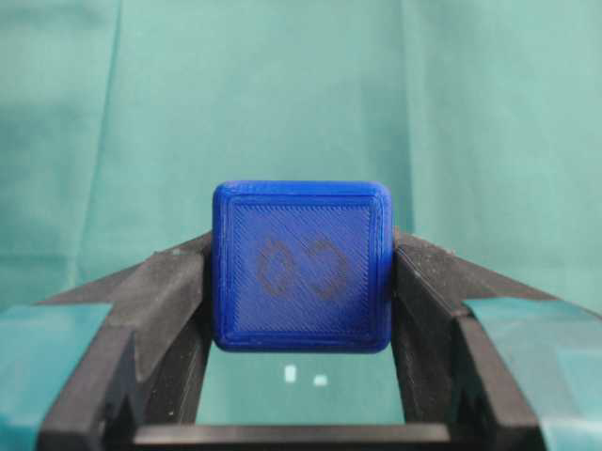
From this photo, how wide is the blue block @ (304, 248) (centimetres)? Round it. Answer in a sentence.
The estimated width of the blue block @ (304, 248) is 4 cm.
How far from the camera would you say the blue block @ (304, 248) is (centimetres)? Round it. Answer in a sentence.
The distance between the lens and the blue block @ (304, 248) is 14 cm.
